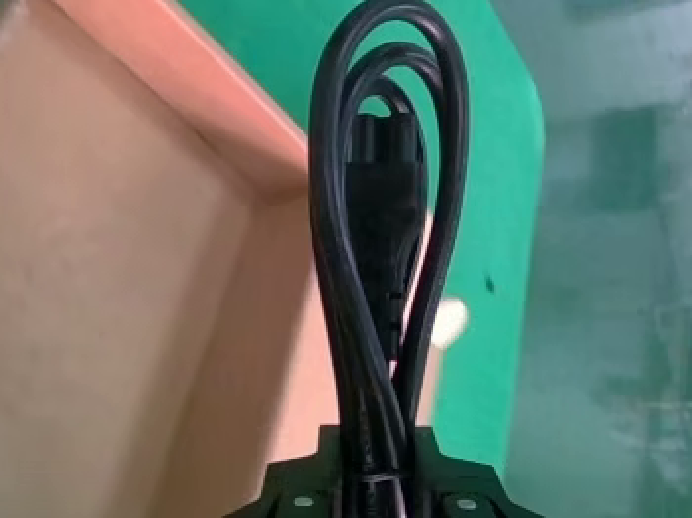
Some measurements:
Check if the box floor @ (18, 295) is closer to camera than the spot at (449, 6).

yes

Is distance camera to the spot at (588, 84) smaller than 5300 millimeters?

yes

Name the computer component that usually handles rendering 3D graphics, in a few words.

The graphics card (GPU)

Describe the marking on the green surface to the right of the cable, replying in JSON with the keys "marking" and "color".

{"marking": "small spot", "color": "dark"}

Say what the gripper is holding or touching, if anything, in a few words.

A bundled black power cable

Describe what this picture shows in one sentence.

A black gripper holds a bundled black power cable upright in front of an open cardboard box, with a green surface and a greyish-green floor behind it.

